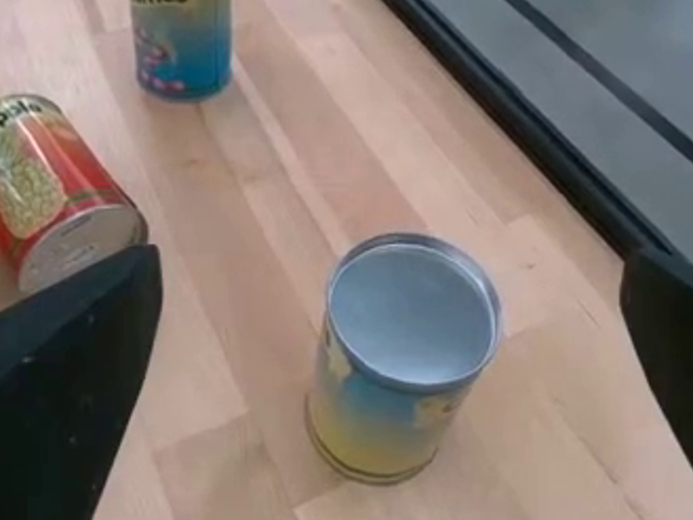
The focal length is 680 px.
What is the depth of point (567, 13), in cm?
227.4
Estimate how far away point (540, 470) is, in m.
0.317
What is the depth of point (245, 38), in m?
0.524
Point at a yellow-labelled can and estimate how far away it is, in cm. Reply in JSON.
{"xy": [407, 348], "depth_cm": 25.3}
